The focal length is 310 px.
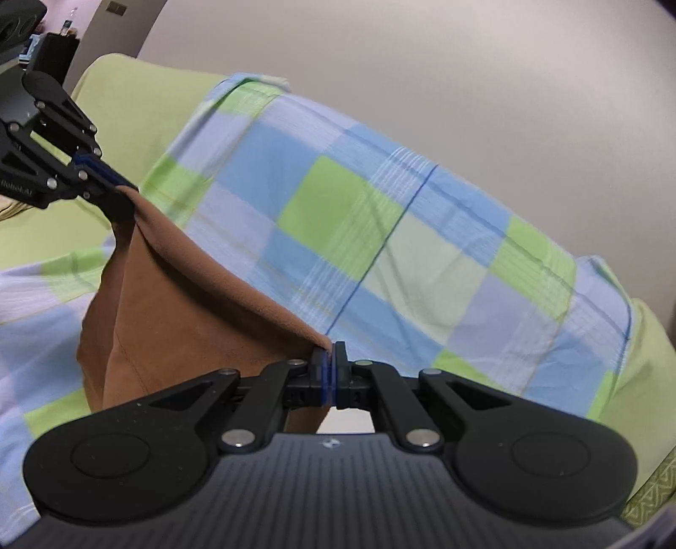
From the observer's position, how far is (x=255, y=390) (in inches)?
3.06

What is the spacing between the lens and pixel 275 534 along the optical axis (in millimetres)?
34

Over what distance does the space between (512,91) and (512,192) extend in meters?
0.269

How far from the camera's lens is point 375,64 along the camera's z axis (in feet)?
2.210

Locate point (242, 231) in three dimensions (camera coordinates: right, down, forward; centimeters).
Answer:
(-14.8, -7.4, 47.7)

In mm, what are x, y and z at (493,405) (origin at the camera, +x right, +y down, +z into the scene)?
(41, 34, 70)

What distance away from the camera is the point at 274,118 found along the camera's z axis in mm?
481

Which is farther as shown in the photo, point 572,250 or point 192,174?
point 572,250

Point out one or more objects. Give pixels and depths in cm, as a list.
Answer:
- brown garment (190,304): 14.9 cm

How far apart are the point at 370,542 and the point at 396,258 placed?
1.369 ft

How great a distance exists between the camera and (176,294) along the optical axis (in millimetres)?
151

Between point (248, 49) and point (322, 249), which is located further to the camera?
point (248, 49)

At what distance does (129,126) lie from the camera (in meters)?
0.570

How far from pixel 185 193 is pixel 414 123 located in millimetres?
552

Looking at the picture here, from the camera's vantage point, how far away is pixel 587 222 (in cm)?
60.6

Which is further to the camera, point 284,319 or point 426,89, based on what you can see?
point 426,89

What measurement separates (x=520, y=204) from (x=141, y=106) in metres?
0.956

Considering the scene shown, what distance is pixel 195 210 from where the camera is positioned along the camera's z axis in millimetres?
491
